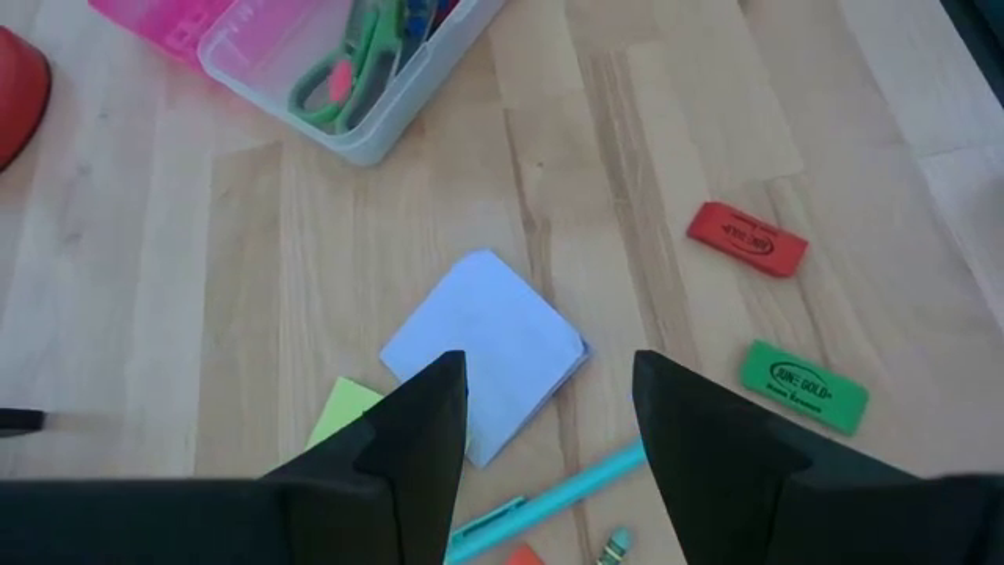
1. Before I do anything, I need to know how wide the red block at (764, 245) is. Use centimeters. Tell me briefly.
Probably around 2.1 centimeters.
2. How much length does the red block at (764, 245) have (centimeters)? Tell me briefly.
Probably 4.9 centimeters.
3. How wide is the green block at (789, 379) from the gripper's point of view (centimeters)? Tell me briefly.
Best guess: 2.0 centimeters.
